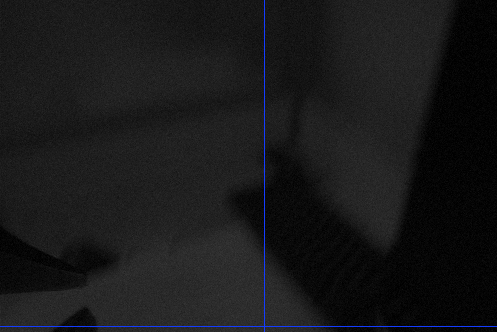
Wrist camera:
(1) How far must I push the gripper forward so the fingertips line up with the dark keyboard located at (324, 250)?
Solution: Roughly 0.318 metres.
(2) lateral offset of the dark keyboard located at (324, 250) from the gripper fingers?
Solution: From here, 0.076 metres right.
